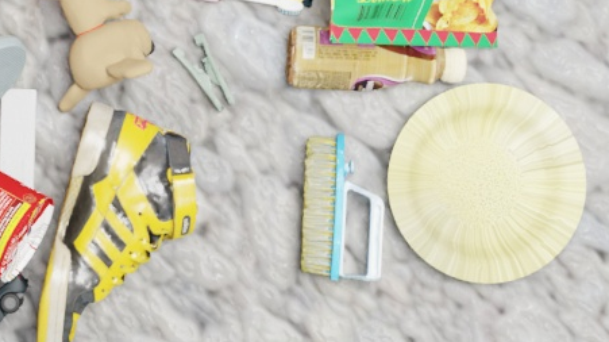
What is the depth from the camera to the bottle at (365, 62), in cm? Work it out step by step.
Edge pixels: (286, 55), (466, 72)
True size across the line of sight: about 17.0 cm
Size in pixels = sqrt((466 - 286)^2 + (72 - 55)^2) = 181 px
Focal length: about 1240 px
Distance from the camera = focal length * true size / size in pixels = 1240 * 17.0 / 181 = 116.5 cm
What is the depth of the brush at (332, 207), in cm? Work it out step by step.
Edge pixels: (340, 133), (333, 281)
True size across the line of sight: about 13.8 cm
Size in pixels = sqrt((340 - 333)^2 + (281 - 133)^2) = 148 px
Distance from the camera = focal length * true size / size in pixels = 1240 * 13.8 / 148 = 115.6 cm
